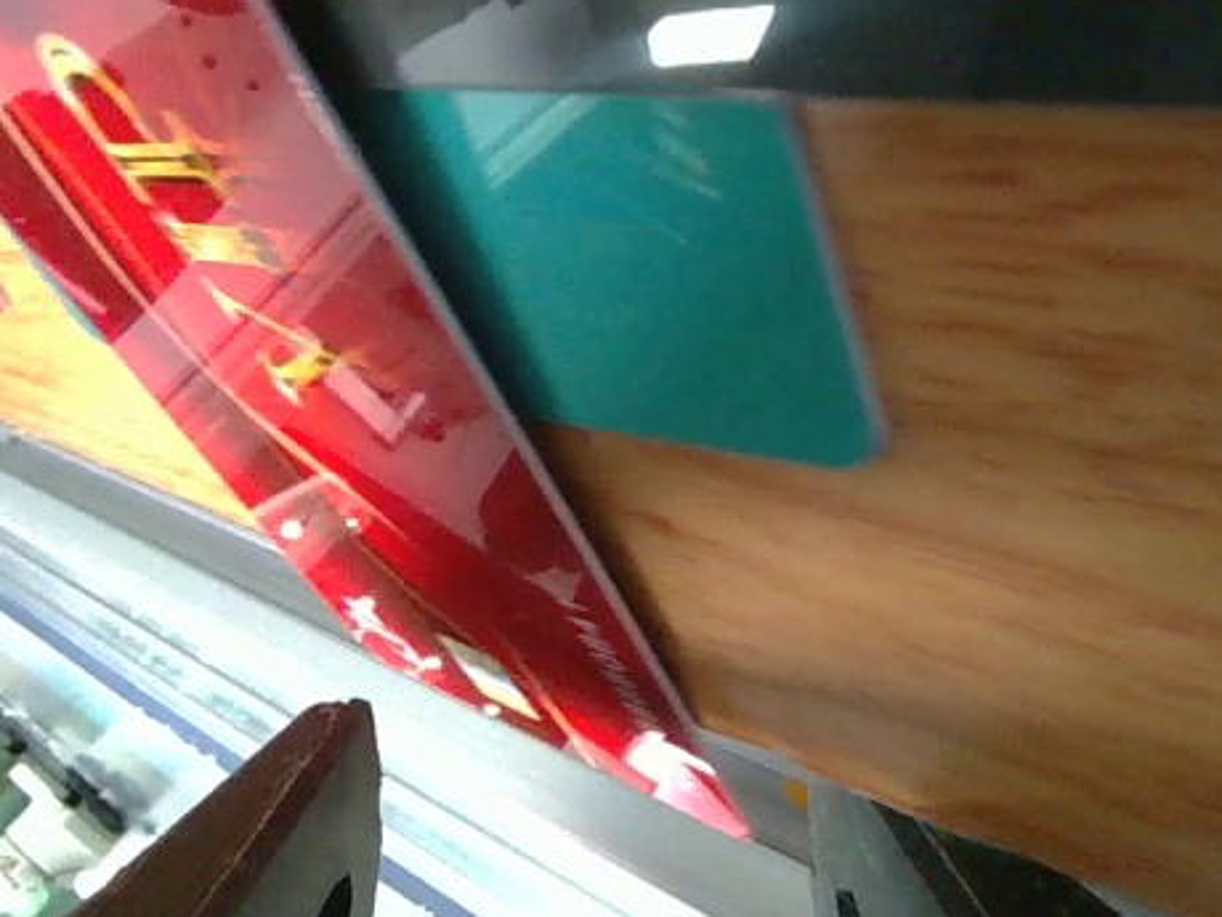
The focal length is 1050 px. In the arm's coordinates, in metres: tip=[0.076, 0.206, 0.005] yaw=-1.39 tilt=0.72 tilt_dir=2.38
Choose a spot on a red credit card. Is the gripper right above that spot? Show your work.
Red credit card: pixel (59, 30)
Where the gripper would land: (594, 750)
Offset right in the picture ≈ -0.037 m
Offset up in the picture ≈ 0.062 m
Picture right, in the arm's axes = (cos(yaw), sin(yaw)) = (cos(-1.39), sin(-1.39)) = (0.180, -0.984)
Picture up, in the arm's axes = (-sin(yaw), cos(yaw)) = (0.984, 0.180)
Move = offset right × picture right + offset up × picture up = -0.037 × (0.180, -0.984) + 0.062 × (0.984, 0.180) = (0.054, 0.048) m
New position = tip + move = (0.076, 0.206) + (0.054, 0.048) = (0.130, 0.254) m
Length of the move = √(0.054² + 0.048²) = 0.072 m
Lined up (within 0.02 m)? 0.072 ≥ 0.02, so no
